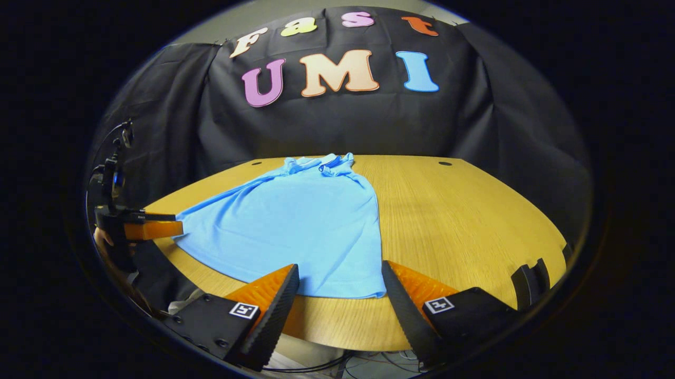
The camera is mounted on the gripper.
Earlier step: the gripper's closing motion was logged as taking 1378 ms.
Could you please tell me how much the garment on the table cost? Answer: Sorry, the photo can't show that.
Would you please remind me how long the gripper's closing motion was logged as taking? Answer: 1378 ms.
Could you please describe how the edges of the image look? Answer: Dark, with a rounded fisheye-style border.
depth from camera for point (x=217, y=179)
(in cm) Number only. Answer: 53.6
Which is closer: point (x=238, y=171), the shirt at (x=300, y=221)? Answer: shirt at (x=300, y=221)
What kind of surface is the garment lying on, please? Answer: A light wood-look tabletop.
